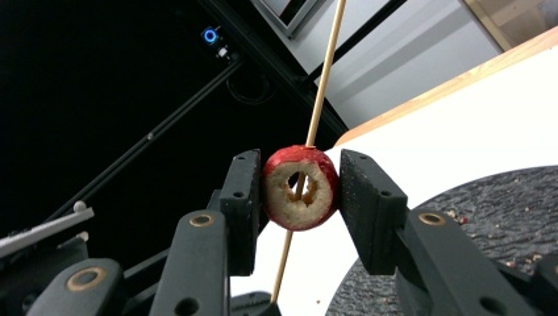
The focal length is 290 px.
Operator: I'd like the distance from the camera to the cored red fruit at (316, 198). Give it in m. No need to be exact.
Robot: 0.10
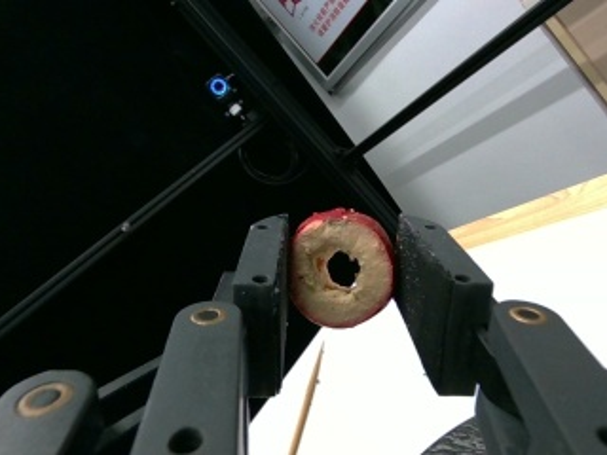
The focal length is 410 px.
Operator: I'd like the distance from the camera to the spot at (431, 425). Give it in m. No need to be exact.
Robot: 0.29
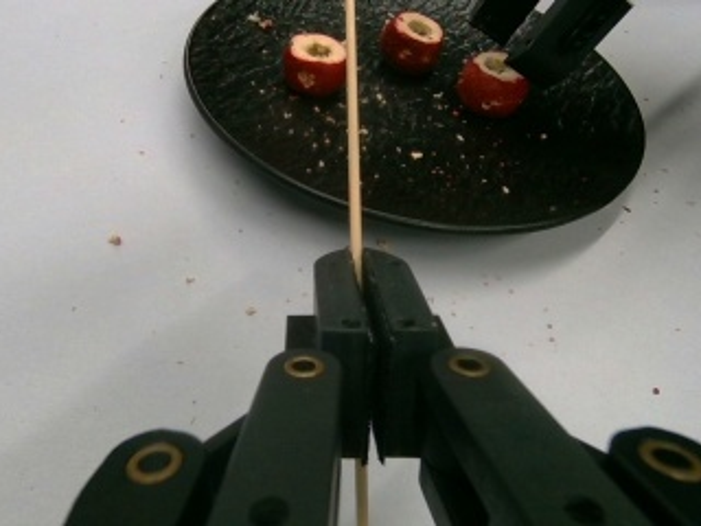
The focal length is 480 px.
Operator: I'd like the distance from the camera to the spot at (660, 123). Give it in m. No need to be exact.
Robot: 0.27
